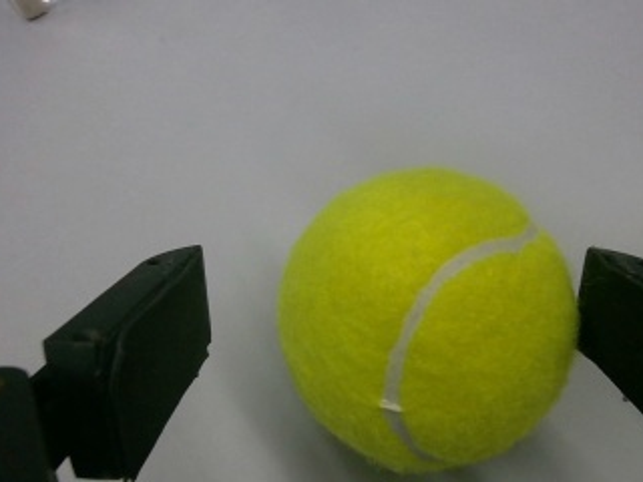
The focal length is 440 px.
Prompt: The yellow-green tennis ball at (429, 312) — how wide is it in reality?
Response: Looks like 2.3 in.

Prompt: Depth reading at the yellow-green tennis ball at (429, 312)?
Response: It's about 2.9 in away.

